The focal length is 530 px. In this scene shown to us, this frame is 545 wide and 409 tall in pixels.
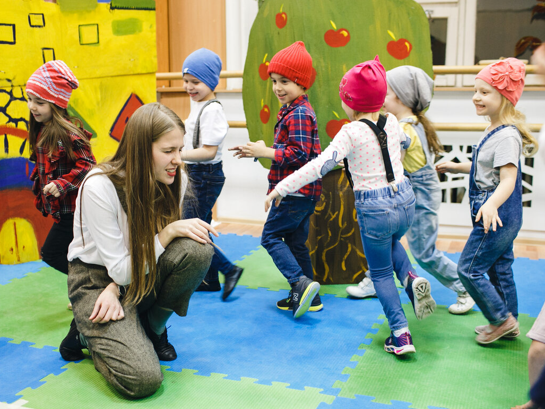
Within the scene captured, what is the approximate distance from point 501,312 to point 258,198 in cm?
273

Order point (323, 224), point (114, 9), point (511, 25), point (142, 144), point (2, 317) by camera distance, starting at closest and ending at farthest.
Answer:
1. point (142, 144)
2. point (2, 317)
3. point (323, 224)
4. point (114, 9)
5. point (511, 25)

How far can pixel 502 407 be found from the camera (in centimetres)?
173

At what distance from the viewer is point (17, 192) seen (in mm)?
3386

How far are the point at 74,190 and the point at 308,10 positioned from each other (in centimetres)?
152

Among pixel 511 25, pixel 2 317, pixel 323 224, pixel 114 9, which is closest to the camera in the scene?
pixel 2 317

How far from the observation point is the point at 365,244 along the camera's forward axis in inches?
84.8

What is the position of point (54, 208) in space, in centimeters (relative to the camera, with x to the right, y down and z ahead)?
(-97, 2, 235)

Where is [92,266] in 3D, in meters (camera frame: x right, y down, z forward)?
(-0.66, 0.23, 1.95)

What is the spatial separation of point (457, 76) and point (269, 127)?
205cm

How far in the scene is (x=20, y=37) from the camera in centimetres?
327

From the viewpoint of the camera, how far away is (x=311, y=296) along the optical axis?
2407 mm

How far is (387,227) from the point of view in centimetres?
208

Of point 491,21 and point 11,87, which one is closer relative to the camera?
point 11,87

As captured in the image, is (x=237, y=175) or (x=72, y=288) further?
(x=237, y=175)

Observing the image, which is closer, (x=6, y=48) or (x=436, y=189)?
(x=436, y=189)

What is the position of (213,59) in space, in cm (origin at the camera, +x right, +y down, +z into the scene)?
(-32, -78, 286)

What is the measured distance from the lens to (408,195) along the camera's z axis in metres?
2.13

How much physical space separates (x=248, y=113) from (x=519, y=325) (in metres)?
1.81

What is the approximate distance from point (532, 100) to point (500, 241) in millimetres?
2293

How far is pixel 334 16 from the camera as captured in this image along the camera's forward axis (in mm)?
2823

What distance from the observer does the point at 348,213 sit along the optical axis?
9.77 ft

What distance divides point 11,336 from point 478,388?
6.27 ft
